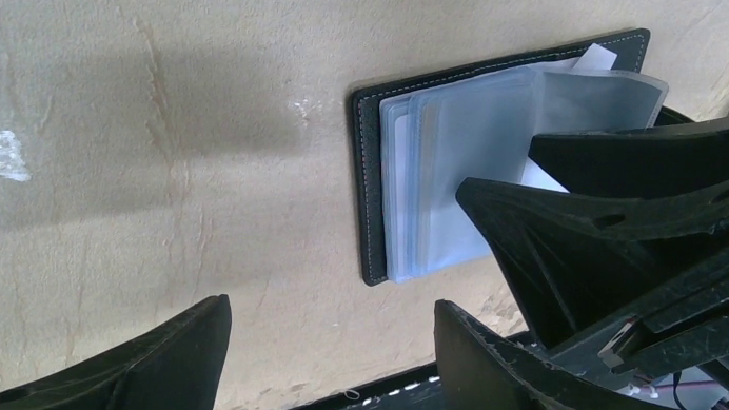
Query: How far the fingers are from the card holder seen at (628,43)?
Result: about 8 inches
